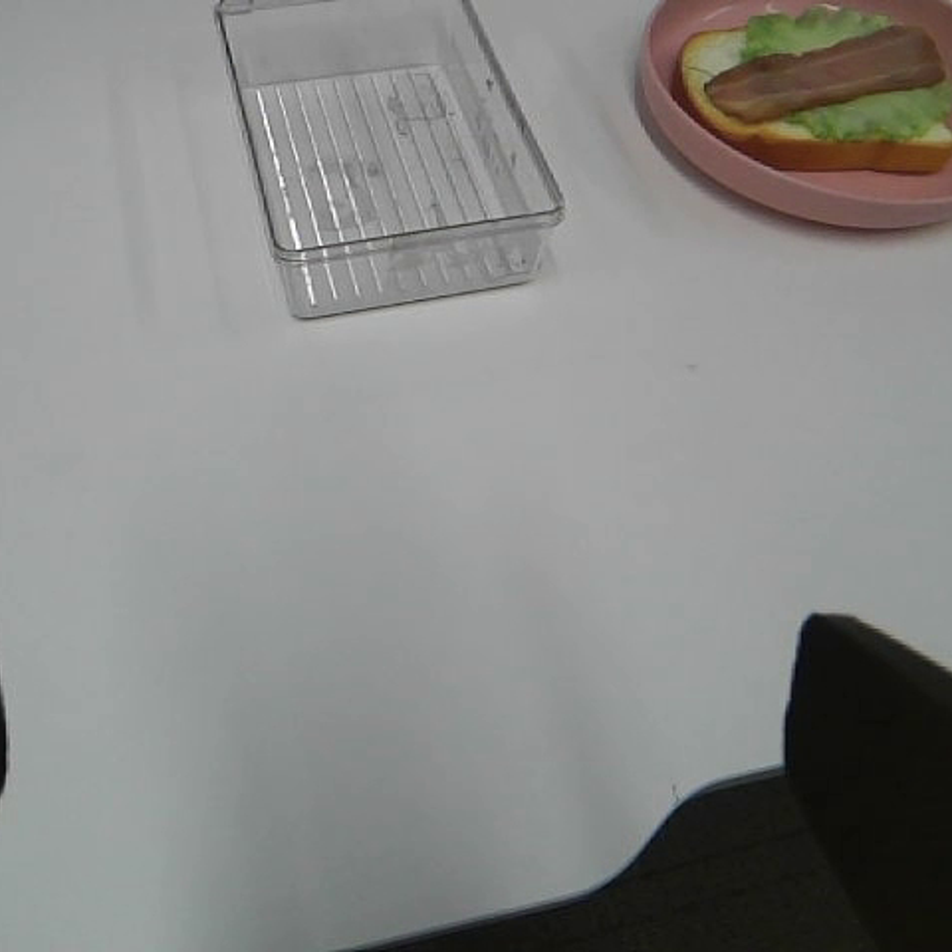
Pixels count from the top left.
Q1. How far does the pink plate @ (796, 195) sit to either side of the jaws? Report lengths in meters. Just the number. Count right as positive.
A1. +0.205

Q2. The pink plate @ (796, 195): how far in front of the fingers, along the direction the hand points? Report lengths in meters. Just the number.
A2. 0.394

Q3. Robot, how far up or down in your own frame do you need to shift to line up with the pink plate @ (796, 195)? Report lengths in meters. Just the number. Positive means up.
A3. +0.009

